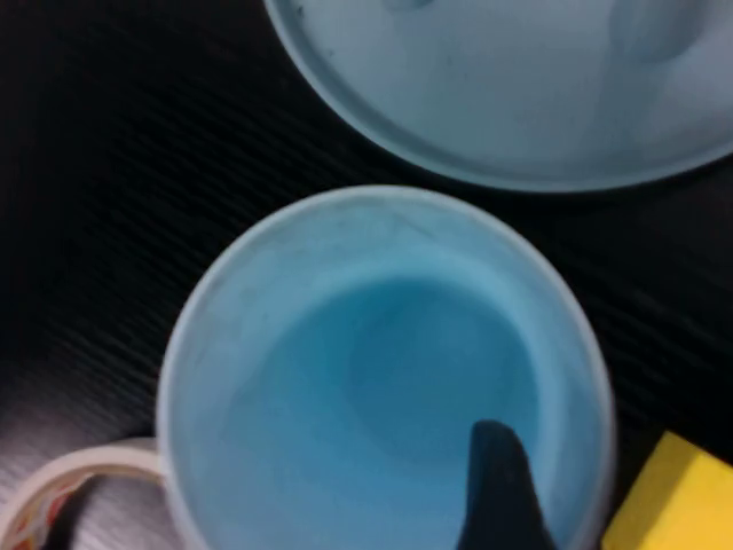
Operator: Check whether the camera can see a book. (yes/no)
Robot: no
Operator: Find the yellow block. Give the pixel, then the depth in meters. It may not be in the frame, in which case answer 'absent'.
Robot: (671, 500), 0.17 metres
